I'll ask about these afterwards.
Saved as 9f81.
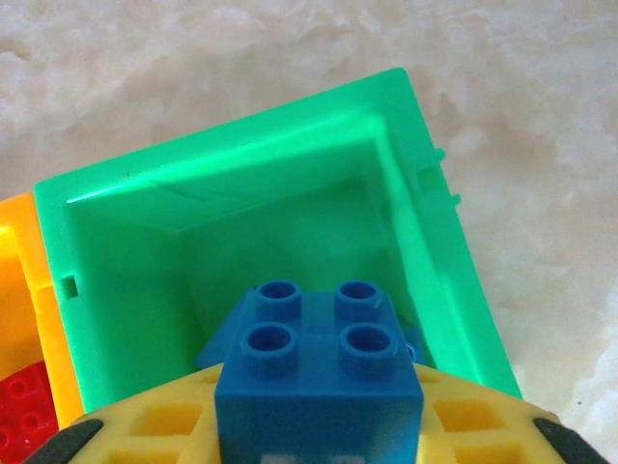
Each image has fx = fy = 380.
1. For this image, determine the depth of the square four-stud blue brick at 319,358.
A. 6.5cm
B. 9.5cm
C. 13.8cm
A.
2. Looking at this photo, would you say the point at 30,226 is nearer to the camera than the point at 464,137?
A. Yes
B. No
A.
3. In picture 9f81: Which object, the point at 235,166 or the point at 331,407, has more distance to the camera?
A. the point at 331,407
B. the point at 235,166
B.
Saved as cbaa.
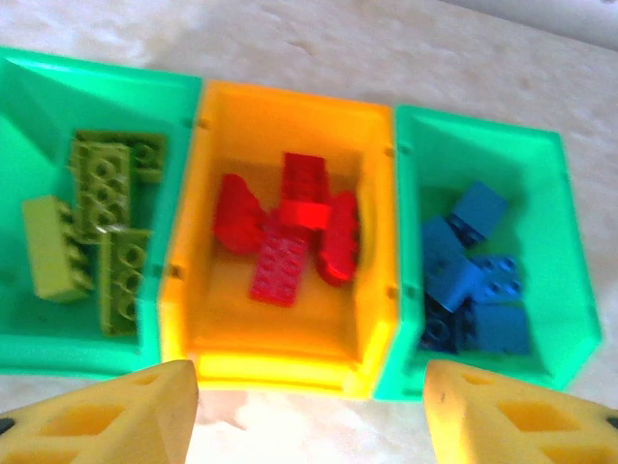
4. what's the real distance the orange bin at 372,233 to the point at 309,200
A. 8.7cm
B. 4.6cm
B.
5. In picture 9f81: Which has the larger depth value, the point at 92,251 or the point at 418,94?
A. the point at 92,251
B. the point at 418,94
B.
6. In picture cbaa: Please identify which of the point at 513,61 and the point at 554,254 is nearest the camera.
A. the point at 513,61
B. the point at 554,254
B.
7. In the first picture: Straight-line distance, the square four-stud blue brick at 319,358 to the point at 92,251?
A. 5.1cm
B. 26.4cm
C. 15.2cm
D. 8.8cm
D.
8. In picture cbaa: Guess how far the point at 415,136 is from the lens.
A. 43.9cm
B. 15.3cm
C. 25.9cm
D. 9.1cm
C.
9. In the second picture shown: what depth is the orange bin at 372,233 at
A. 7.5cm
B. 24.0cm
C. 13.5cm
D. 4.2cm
B.
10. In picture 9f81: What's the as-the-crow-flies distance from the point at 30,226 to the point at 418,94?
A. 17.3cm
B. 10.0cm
A.
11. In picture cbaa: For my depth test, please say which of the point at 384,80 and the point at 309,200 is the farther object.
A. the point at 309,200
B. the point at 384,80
B.
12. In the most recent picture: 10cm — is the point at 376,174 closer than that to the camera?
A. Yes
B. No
B.
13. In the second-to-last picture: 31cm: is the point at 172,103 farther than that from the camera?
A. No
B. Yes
A.
